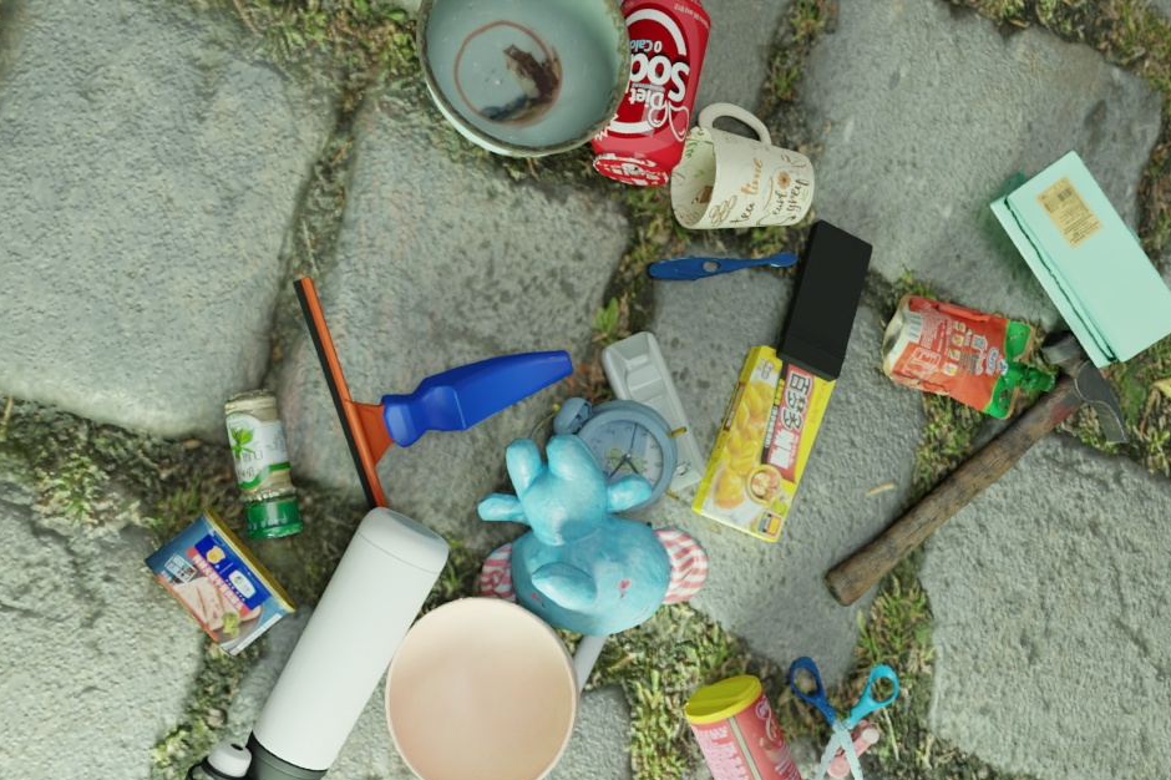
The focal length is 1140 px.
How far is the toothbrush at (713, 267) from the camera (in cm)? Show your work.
Edges: (647, 270), (796, 261)
True span parallel to the image plane ≈ 12.6 cm
Span in the image = √((796 − 647)² + (270 − 261)²) = 149 px
Depth = focal length × true span ÷ span in the image = 1140 × 12.6 ÷ 149 = 96.4 cm
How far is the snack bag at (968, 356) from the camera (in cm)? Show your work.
Edges: (884, 336), (1054, 382)
True span parallel to the image plane ≈ 15.4 cm
Span in the image = √((1054 − 884)² + (382 − 336)²) = 176 px
Depth = focal length × true span ÷ span in the image = 1140 × 15.4 ÷ 176 = 99.8 cm
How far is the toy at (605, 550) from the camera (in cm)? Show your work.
Edges: (508, 444), (649, 619)
True span parallel to the image plane ≈ 16.7 cm
Span in the image = √((649 − 508)² + (619 − 444)²) = 225 px
Depth = focal length × true span ÷ span in the image = 1140 × 16.7 ÷ 225 = 84.6 cm
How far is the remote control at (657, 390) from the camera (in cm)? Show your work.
Edges: (623, 339), (686, 490)
True span parallel to the image plane ≈ 13.5 cm
Span in the image = √((686 − 623)² + (490 − 339)²) = 164 px
Depth = focal length × true span ÷ span in the image = 1140 × 13.5 ÷ 164 = 93.8 cm
